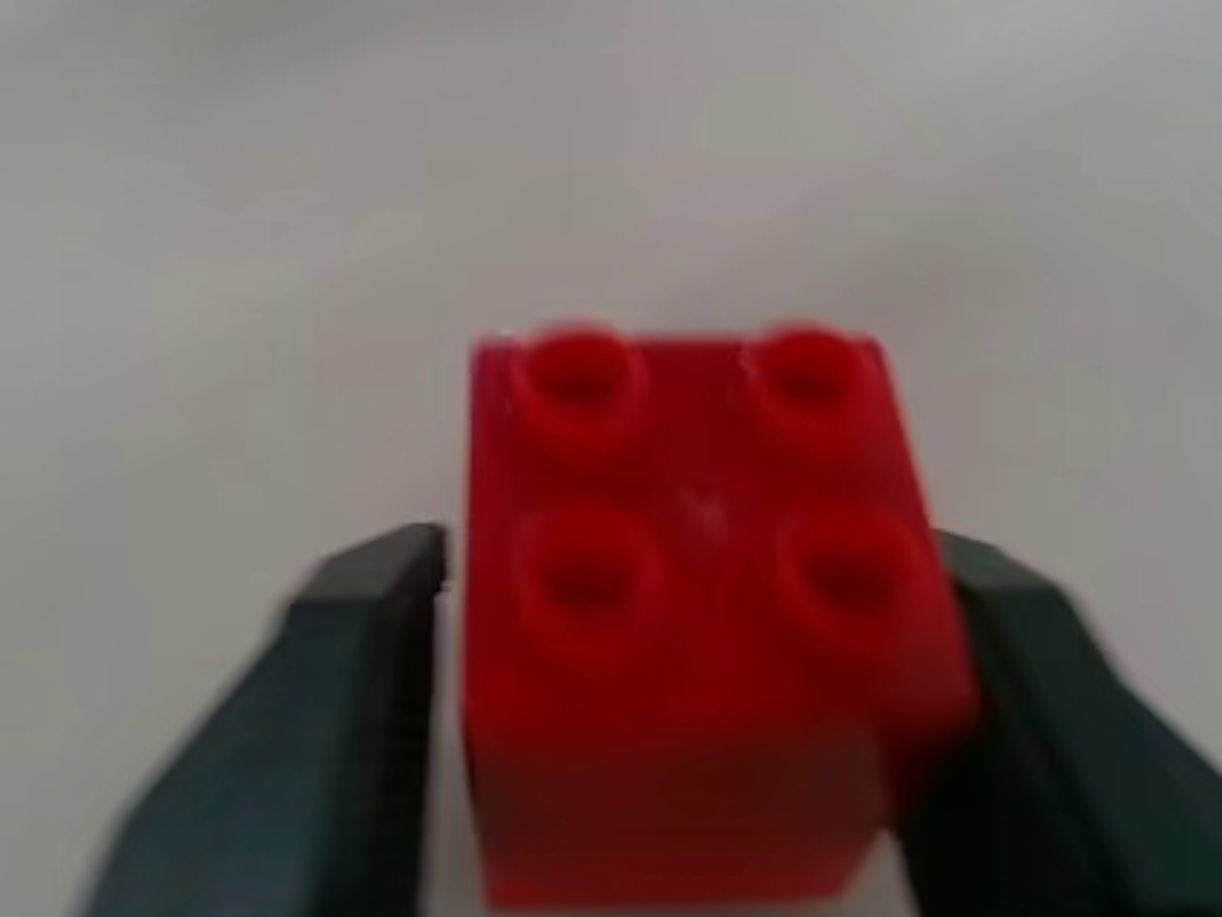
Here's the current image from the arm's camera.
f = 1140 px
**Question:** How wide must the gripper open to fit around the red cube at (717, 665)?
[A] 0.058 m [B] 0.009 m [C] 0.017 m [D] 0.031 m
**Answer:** [D] 0.031 m

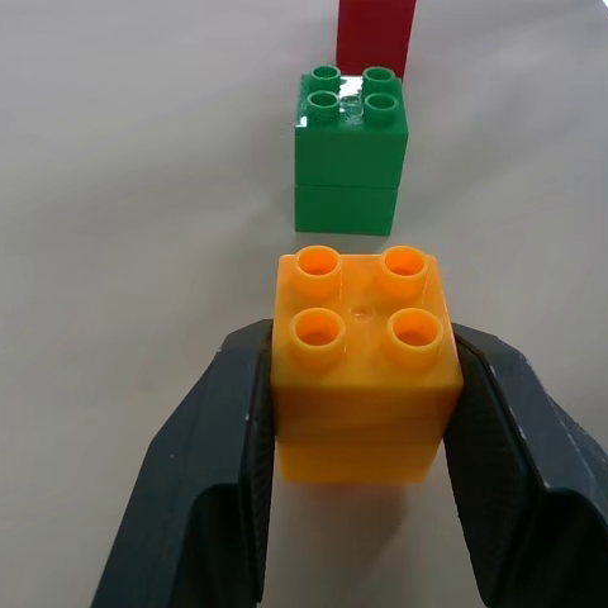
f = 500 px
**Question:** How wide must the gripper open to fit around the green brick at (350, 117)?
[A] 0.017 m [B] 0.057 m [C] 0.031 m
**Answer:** [C] 0.031 m

